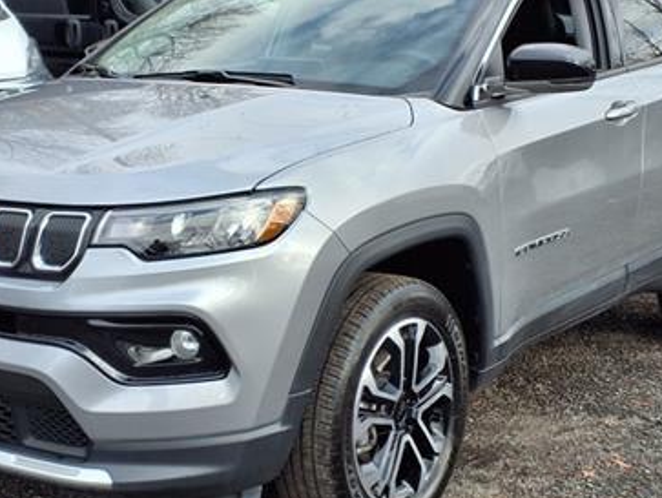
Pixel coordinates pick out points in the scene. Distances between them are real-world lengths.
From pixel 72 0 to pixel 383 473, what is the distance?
691 cm

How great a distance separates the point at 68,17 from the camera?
927cm

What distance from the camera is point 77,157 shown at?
297 cm

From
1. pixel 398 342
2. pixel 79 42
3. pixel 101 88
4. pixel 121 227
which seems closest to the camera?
pixel 121 227

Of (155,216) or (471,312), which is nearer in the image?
(155,216)

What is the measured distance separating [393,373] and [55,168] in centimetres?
110

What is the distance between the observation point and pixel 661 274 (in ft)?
15.5

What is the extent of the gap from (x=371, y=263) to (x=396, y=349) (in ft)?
0.99

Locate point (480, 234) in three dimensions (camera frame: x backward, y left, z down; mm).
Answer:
(-3519, -449, -44)

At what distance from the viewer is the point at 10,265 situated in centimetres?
280

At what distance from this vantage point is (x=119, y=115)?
3.38 m

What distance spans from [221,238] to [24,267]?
0.48 meters

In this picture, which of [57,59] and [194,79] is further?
[57,59]

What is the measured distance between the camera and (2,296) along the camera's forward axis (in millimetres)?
2759

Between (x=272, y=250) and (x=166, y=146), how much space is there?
0.46m

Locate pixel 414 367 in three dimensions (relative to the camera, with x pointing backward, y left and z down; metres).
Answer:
(-3.35, -0.24, 0.34)

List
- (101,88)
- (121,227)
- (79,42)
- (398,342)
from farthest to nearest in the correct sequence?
(79,42)
(101,88)
(398,342)
(121,227)

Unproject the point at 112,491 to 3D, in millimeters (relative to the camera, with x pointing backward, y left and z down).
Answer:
(-2768, 525, 582)

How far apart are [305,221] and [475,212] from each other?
0.77 meters

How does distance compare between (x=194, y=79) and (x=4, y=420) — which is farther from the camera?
(x=194, y=79)

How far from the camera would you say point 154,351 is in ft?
9.06

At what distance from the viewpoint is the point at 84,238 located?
2.75m

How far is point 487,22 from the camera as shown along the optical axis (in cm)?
377
